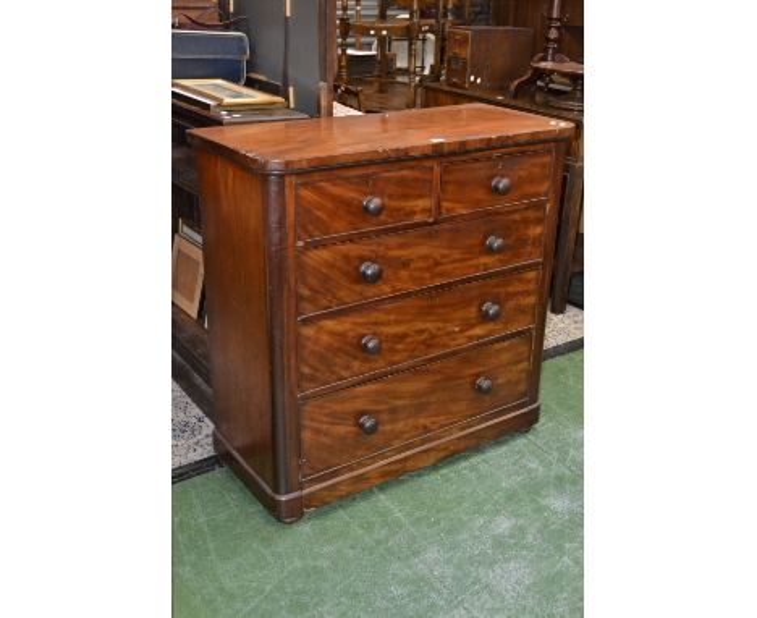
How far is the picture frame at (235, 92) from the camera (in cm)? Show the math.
Edge pixels: (171, 84), (286, 104)
Physical size ≈ 36.3 cm
Apparent size = √((286 − 171)² + (104 − 84)²) = 117 px
Focal length ≈ 740 px
Distance from the camera = focal length × physical size ÷ apparent size = 740 × 36.3 ÷ 117 = 229.6 cm
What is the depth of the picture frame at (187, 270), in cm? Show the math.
Edge pixels: (188, 240), (187, 315)
Physical size ≈ 28.1 cm
Apparent size = √((188 − 187)² + (315 − 240)²) = 75 px
Distance from the camera = focal length × physical size ÷ apparent size = 740 × 28.1 ÷ 75 = 277.3 cm
